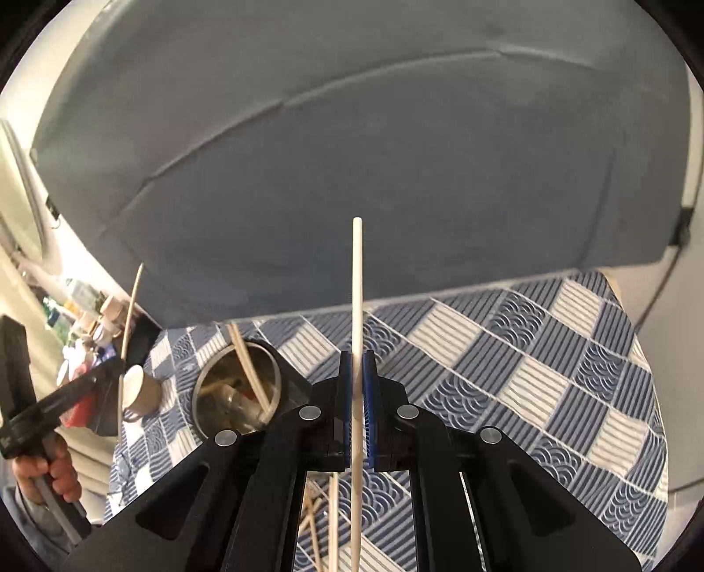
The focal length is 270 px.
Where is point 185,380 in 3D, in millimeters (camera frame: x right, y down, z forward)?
(-333, 177, 453)

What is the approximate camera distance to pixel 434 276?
1.220ft

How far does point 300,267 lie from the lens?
1.261ft

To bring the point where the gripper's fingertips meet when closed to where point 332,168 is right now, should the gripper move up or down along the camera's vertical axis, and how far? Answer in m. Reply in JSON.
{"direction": "up", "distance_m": 0.168}

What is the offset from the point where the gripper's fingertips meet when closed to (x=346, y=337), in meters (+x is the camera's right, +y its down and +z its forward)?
(-0.007, 0.031, 0.279)

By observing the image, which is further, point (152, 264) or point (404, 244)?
point (152, 264)

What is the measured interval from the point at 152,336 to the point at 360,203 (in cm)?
65.8

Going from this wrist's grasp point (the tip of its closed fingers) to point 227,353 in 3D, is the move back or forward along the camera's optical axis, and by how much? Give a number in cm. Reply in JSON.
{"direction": "forward", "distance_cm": 11.0}

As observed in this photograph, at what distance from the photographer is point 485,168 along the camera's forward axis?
240 millimetres

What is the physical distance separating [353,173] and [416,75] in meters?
0.124

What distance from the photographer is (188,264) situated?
1.307ft

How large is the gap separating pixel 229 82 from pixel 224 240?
22.3cm

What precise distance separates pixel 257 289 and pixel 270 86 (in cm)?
31.4

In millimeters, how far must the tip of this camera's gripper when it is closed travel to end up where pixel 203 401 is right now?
179

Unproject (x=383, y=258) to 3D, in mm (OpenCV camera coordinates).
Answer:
(44, -46, 357)

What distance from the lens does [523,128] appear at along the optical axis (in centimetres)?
19.5

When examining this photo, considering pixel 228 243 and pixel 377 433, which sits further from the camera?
pixel 228 243

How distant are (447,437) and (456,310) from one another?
0.330 m

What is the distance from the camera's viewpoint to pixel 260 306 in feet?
1.539

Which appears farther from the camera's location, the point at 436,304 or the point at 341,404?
the point at 436,304

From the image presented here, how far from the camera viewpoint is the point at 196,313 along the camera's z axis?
0.517m

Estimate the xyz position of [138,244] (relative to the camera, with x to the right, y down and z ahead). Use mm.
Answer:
(-383, -87, 374)

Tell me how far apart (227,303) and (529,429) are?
0.518 m

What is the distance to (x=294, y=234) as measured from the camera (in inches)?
13.31

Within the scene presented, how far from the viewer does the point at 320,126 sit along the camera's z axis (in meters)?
0.228

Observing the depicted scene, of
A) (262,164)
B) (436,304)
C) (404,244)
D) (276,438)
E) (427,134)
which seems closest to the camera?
(276,438)

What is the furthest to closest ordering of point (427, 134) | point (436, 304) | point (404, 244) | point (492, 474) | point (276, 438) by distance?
1. point (436, 304)
2. point (404, 244)
3. point (427, 134)
4. point (276, 438)
5. point (492, 474)
